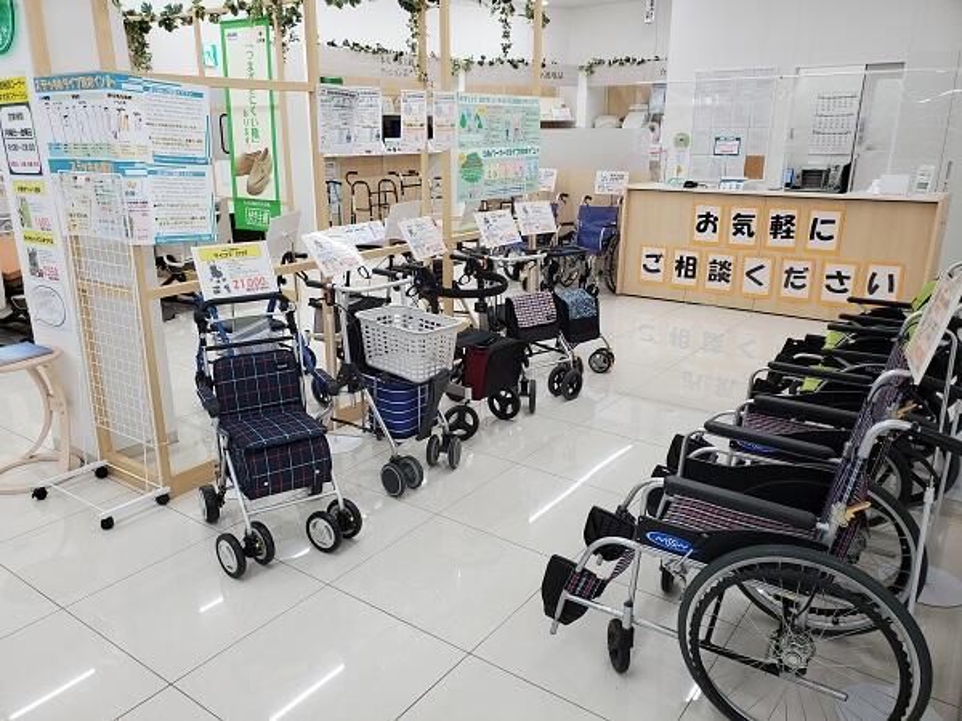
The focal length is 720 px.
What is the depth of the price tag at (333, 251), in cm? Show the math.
Opposite edges: (310, 232), (343, 275)
Actual size ≈ 25.7 cm
Size in pixels = √((343 − 310)² + (275 − 232)²) = 54 px
Depth = focal length × actual size ÷ size in pixels = 720 × 25.7 ÷ 54 = 342.7 cm
